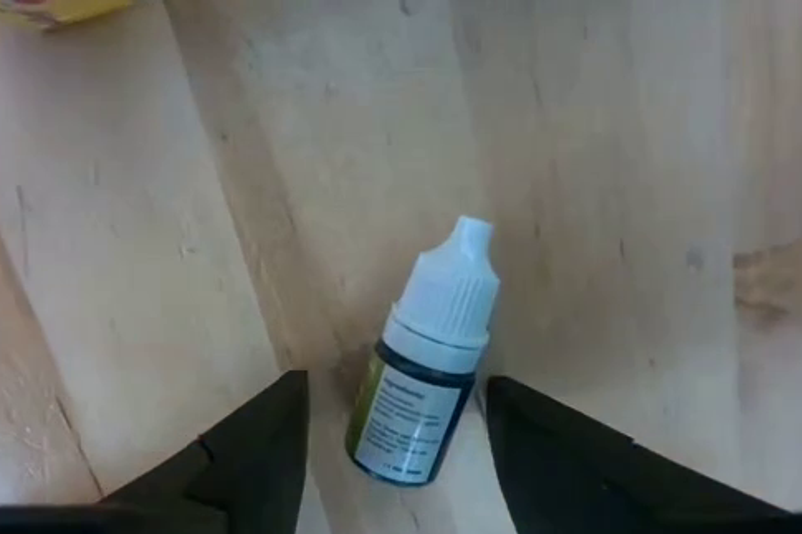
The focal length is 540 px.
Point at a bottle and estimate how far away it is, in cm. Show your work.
Pixel: (417, 386)
Endpoints: (379, 476), (483, 222)
Size in pixels = sqrt((483 - 379)**2 + (476 - 222)**2) = 274 px
Actual size ~ 4.7 cm
Depth = focal length * actual size / size in pixels = 540 * 4.7 / 274 = 9.3 cm
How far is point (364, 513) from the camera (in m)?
0.116
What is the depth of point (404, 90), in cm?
9.0
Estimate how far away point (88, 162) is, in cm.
9.4
